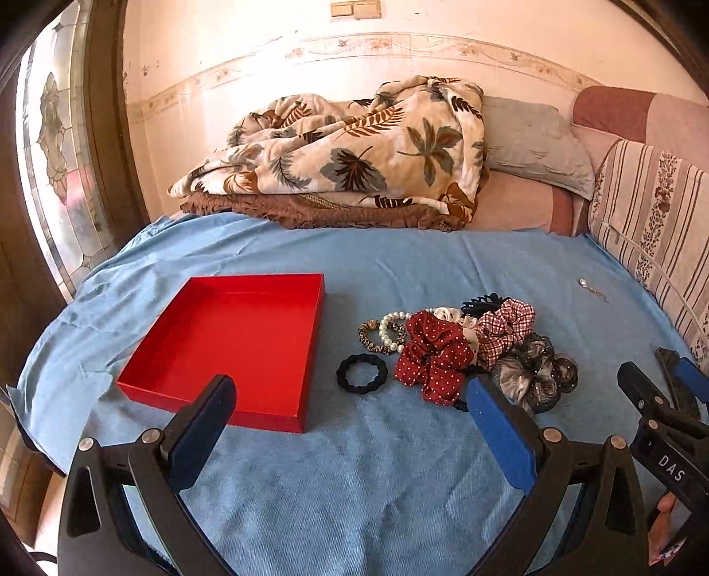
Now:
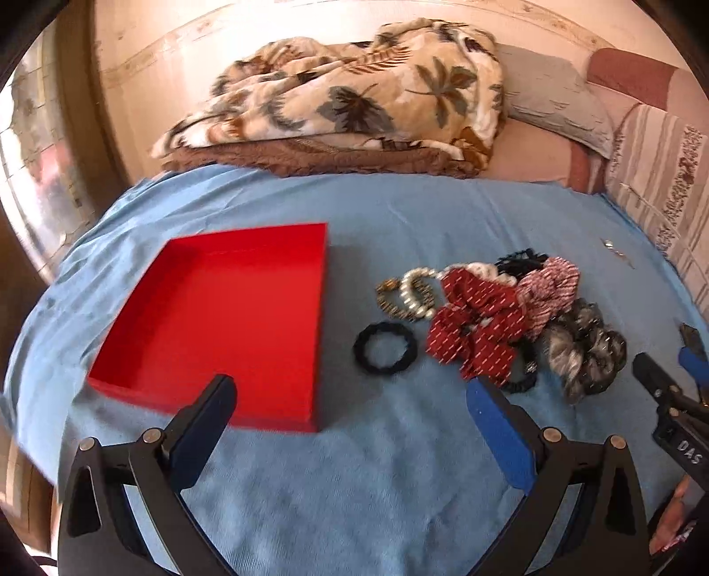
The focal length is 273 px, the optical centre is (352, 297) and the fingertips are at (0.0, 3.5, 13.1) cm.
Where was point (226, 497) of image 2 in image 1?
[227, 479]
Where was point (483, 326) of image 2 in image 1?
[438, 357]
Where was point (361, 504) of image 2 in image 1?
[332, 488]
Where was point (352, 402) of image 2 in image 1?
[332, 412]
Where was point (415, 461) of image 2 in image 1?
[378, 459]
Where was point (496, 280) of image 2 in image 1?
[457, 321]
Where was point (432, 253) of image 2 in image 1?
[409, 301]
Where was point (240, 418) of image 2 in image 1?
[239, 418]
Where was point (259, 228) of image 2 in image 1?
[266, 275]
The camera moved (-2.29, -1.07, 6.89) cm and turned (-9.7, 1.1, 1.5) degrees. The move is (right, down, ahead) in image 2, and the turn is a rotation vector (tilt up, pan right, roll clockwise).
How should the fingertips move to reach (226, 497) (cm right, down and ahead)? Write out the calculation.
Match in image 1: (227, 479)
Lens distortion: too large to triangulate
Depth: about 14.0 cm
Right of the camera: about -9.0 cm
Down from the camera: about 14.3 cm
Offset = (right, down, depth) - fingertips = (-9.0, 14.3, 14.0) - (0.0, 3.5, 13.1) = (-9.0, 10.8, 0.9) cm
Between the fingers? no
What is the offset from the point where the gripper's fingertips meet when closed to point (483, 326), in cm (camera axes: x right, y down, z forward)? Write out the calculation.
Match in image 1: (438, 357)
Lens distortion: too large to triangulate
Depth: about 19.5 cm
Right of the camera: about 10.3 cm
Down from the camera: about 2.3 cm
Offset = (right, down, depth) - fingertips = (10.3, 2.3, 19.5) - (0.0, 3.5, 13.1) = (10.3, -1.2, 6.4) cm
Between the fingers? no
